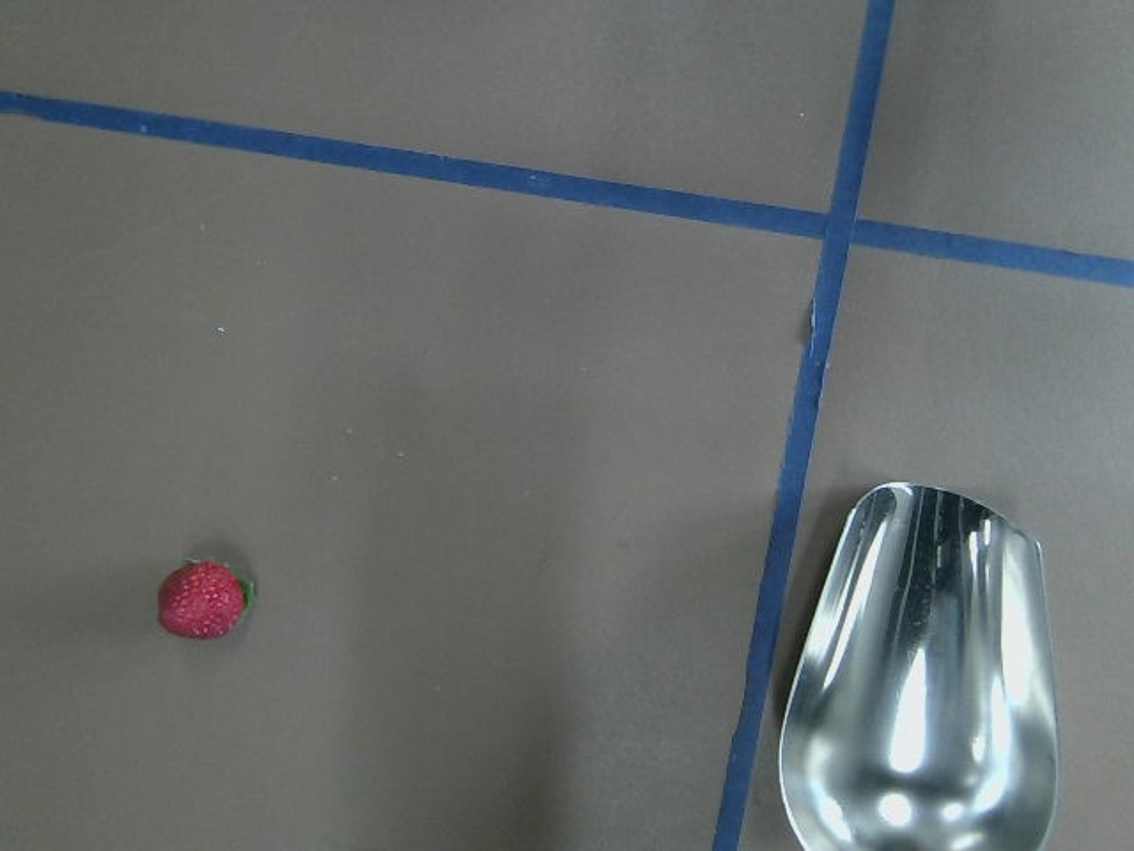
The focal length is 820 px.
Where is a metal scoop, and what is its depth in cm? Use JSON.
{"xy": [918, 736], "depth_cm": 30.5}
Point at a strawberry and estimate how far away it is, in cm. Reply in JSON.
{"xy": [202, 598], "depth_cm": 31.5}
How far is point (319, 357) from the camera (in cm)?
33.4
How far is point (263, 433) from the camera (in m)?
0.34
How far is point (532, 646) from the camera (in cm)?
33.2
